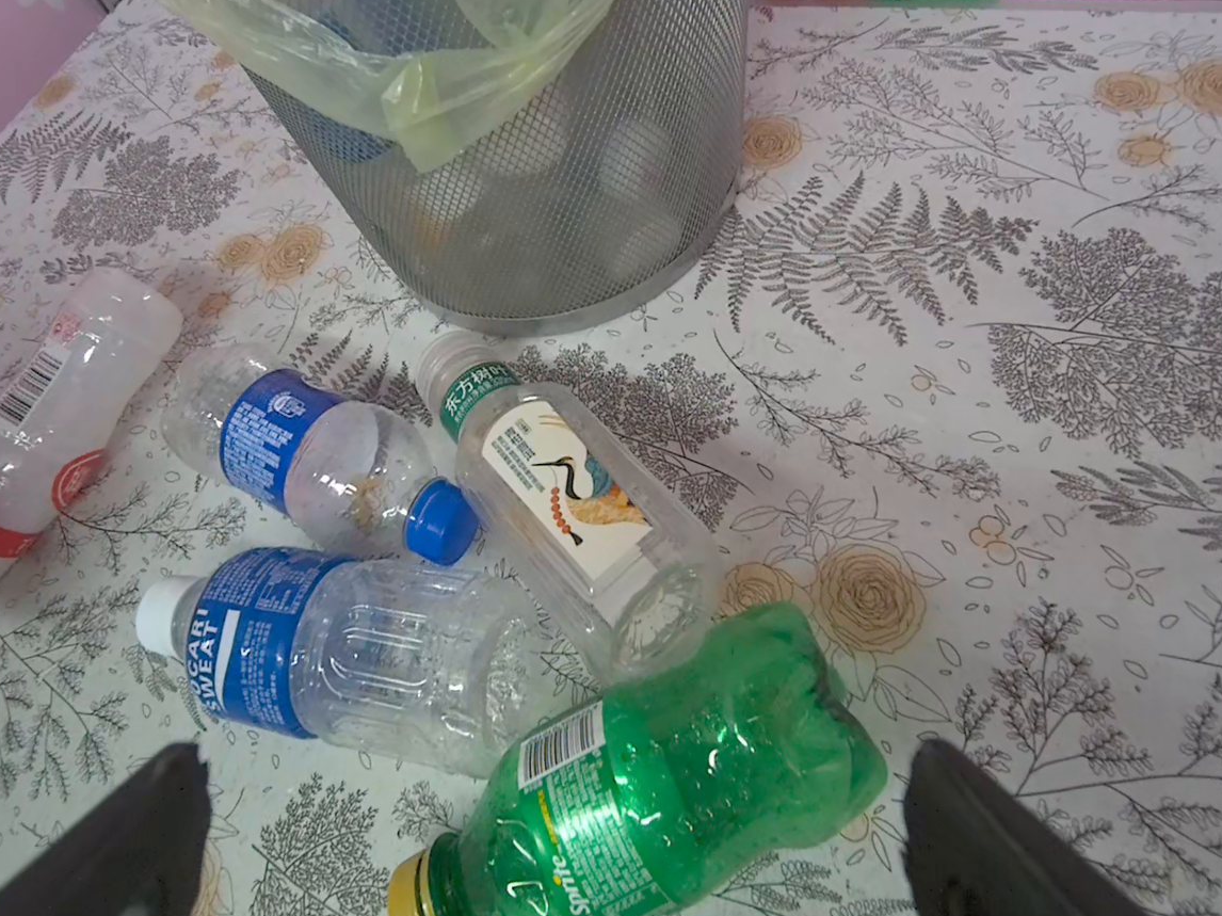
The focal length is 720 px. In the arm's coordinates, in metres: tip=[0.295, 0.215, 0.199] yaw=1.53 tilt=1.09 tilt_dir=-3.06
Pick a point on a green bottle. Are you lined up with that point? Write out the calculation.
Green bottle: pixel (721, 760)
Where the gripper would land if it went straight down: (657, 854)
Offset right in the picture ≈ 0.020 m
Offset up in the picture ≈ 0.020 m
Picture right, in the arm's axes = (cos(yaw), sin(yaw)) = (cos(1.53), sin(1.53)) = (0.041, 0.999)
Picture up, in the arm's axes = (-sin(yaw), cos(yaw)) = (-0.999, 0.041)
Move = offset right × picture right + offset up × picture up = 0.020 × (0.041, 0.999) + 0.020 × (-0.999, 0.041) = (-0.019, 0.021) m
Target = tip + move = (0.295, 0.215) + (-0.019, 0.021) = (0.276, 0.236) m
Distance to move = √((-0.019)² + 0.021²) = 0.028 m
Lined up (within 0.02 m)? 0.028 ≥ 0.02, so no
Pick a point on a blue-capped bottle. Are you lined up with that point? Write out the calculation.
Blue-capped bottle: pixel (323, 454)
Where the gripper would land if it went straight down: (657, 854)
Offset right in the picture ≈ -0.127 m
Offset up in the picture ≈ 0.136 m
Picture right, in the arm's axes = (cos(yaw), sin(yaw)) = (cos(1.53), sin(1.53)) = (0.041, 0.999)
Picture up, in the arm's axes = (-sin(yaw), cos(yaw)) = (-0.999, 0.041)
Move = offset right × picture right + offset up × picture up = -0.127 × (0.041, 0.999) + 0.136 × (-0.999, 0.041) = (-0.141, -0.121) m
Target = tip + move = (0.295, 0.215) + (-0.141, -0.121) = (0.154, 0.094) m
Distance to move = √((-0.141)² + (-0.121)²) = 0.186 m
Lined up (within 0.02 m)? 0.186 ≥ 0.02, so no
